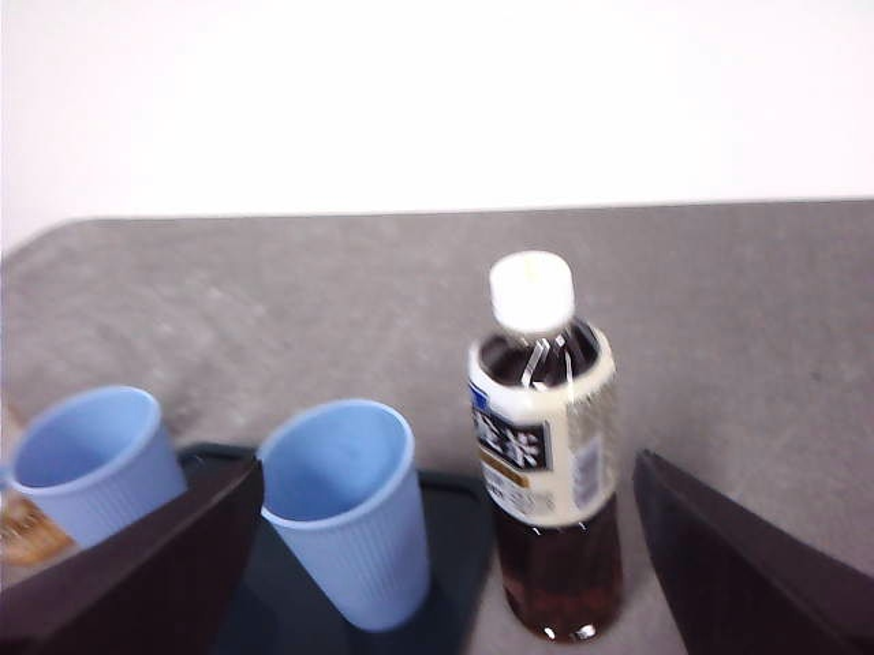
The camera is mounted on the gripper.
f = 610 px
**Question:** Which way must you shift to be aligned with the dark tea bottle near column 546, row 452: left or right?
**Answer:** Right.

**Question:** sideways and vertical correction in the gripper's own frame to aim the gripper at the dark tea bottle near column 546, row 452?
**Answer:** Right by 0.038 m, down by 0.062 m.

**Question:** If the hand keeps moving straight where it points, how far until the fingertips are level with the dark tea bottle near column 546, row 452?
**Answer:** 0.103 m.

